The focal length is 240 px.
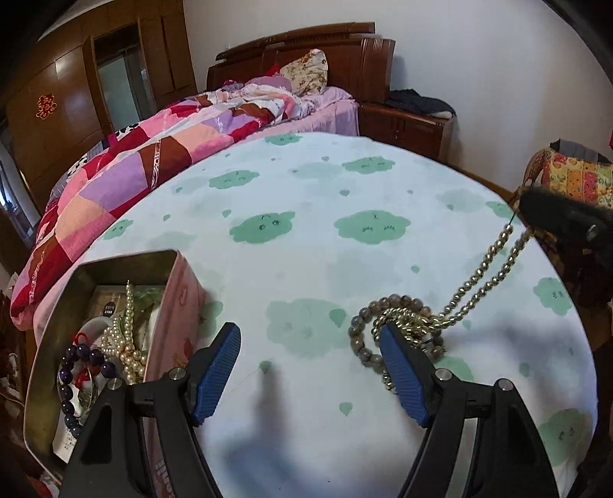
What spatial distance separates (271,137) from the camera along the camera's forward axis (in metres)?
0.37

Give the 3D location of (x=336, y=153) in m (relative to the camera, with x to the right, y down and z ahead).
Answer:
(0.041, -0.161, 0.316)

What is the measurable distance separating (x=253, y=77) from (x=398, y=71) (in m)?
1.23

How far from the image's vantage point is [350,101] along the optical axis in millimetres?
1184

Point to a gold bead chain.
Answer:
(479,273)

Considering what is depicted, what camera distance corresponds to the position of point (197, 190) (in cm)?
29.1

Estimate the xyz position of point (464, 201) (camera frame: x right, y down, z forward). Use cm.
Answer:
(18.2, -7.3, 22.5)

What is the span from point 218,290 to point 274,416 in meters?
0.11

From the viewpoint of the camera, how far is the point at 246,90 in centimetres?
104.5

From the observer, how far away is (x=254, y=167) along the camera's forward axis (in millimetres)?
313

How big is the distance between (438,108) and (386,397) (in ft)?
4.94

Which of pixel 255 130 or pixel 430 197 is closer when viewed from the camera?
pixel 430 197

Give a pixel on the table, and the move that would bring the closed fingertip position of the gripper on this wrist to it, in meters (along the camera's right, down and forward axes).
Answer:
[307, 238], offset (-0.001, -0.058, 0.082)

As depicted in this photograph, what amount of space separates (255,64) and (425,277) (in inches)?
89.35

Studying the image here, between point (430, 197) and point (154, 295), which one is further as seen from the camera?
point (430, 197)

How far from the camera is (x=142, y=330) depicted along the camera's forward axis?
156 mm

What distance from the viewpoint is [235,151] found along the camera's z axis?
0.36m

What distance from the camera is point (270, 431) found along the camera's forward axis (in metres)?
0.11

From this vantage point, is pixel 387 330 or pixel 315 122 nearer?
pixel 387 330
